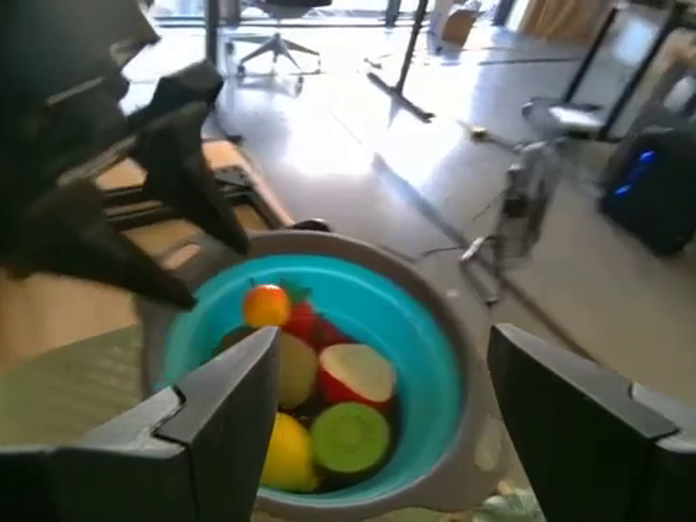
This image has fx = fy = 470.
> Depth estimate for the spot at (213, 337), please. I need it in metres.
0.31m.
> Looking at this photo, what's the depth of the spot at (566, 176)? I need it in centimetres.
290cm.
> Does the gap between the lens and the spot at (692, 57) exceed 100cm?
Yes.
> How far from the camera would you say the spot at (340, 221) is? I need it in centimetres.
215cm.
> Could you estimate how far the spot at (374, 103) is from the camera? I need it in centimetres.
319cm.
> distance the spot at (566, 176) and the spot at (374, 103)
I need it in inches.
52in.
